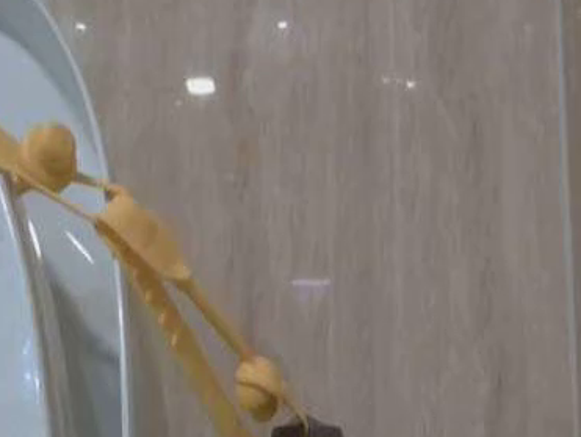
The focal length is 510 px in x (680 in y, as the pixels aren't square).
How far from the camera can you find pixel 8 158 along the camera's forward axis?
160mm

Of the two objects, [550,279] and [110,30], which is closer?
[550,279]

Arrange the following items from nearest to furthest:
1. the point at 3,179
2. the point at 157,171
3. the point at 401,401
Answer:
the point at 3,179 → the point at 401,401 → the point at 157,171

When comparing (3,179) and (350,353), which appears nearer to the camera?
(3,179)

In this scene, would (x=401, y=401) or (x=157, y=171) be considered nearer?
(x=401, y=401)

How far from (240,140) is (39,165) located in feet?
0.962

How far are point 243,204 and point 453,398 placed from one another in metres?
0.207

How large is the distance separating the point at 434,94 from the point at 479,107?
0.038 m

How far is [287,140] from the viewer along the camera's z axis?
1.456 ft

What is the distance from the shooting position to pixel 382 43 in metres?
0.455

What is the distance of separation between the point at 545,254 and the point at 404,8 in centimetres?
19.7

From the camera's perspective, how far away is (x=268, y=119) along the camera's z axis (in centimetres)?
44.9

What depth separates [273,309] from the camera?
1.364ft

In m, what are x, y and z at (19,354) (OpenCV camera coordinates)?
(-0.073, 0.028, 0.134)

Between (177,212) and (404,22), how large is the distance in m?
0.232

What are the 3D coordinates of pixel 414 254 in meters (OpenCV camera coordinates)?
(0.101, 0.023, 0.415)

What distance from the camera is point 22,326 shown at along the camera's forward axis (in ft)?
0.449

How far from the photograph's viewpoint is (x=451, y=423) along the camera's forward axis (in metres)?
0.385

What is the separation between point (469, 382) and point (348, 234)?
130 mm

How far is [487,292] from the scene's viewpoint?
1.323 ft

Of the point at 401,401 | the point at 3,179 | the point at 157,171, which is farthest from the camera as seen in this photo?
the point at 157,171

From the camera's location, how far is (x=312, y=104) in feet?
1.472

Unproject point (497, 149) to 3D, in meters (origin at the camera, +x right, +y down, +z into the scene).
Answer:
(0.171, -0.042, 0.427)
